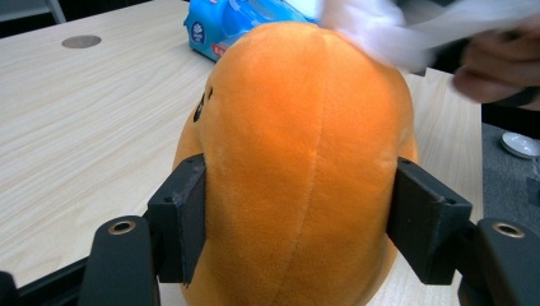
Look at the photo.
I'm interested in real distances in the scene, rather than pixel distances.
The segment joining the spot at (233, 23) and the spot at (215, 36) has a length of 3.1 cm.
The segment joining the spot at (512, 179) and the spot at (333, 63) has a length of 149.0 cm.
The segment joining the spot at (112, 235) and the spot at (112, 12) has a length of 56.6 cm.
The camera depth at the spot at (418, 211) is 7.4 cm.
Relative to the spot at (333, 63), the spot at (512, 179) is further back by 108.5 cm.
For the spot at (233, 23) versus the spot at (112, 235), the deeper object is the spot at (233, 23).
